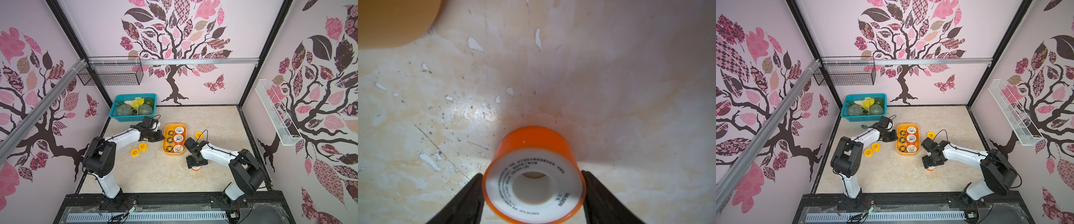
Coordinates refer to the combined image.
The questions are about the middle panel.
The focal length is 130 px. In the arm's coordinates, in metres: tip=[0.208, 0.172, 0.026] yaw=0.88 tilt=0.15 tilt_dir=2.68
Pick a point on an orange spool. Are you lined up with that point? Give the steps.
Orange spool: pixel (532, 143)
Spot straight below the gripper: (534, 162)
Error right in the image ≈ -0.001 m
Error up in the image ≈ 0.034 m
Image right, in the arm's axes = (cos(yaw), sin(yaw)) = (cos(0.88), sin(0.88)) = (0.637, 0.771)
Image up, in the arm's axes = (-sin(yaw), cos(yaw)) = (-0.771, 0.637)
Move = error right × image right + error up × image up = -0.001 × (0.637, 0.771) + 0.034 × (-0.771, 0.637) = (-0.027, 0.021) m
New position = tip + move = (0.208, 0.172) + (-0.027, 0.021) = (0.181, 0.193) m
Distance to move = √((-0.027)² + 0.021²) = 0.034 m
Lined up (within 0.02 m)? 0.034 ≥ 0.02, so no
